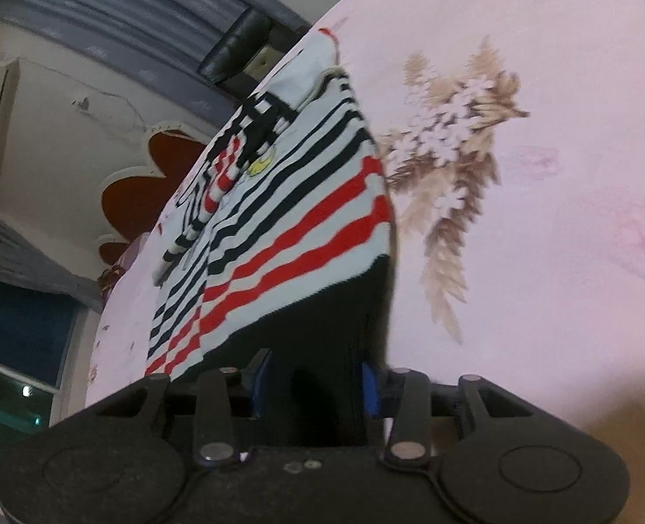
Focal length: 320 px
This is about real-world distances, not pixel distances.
- straight-line distance the point at (244,475) to the point at (130,126): 2.09 meters
- the point at (307,116) to the point at (422,157) depth separation: 0.14 meters
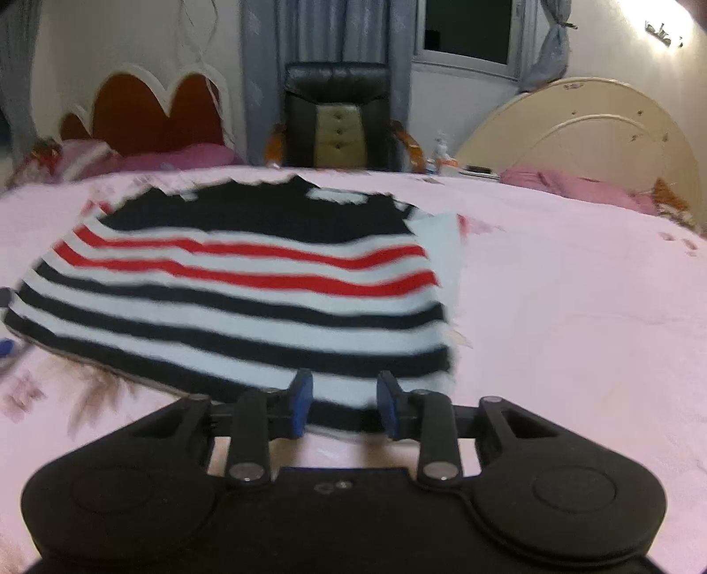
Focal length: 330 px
- straight-line distance the point at (286,160) to the point at (420,179): 0.97 meters
- the point at (507,127) to the point at (481,258) depth separation: 0.99 meters
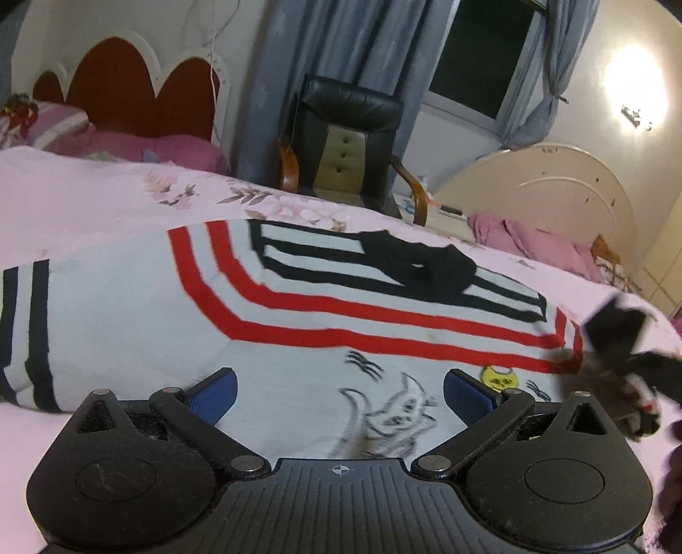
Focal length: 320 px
- straight-line distance the point at (273,114) to the point at (307,356): 1.34 meters
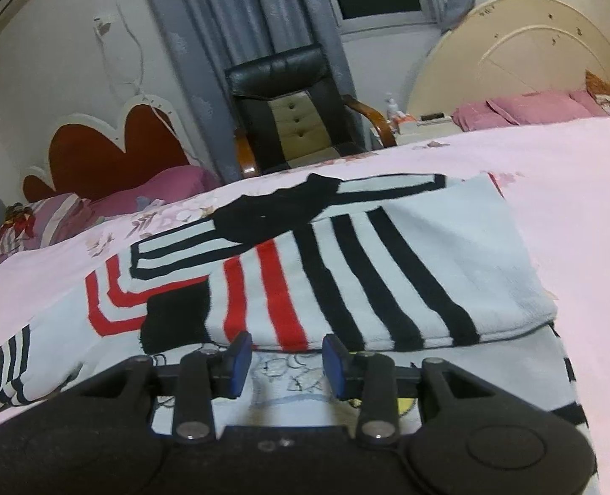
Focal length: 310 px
- straight-line distance the point at (360,177) to the point at (293,37): 1.19 meters
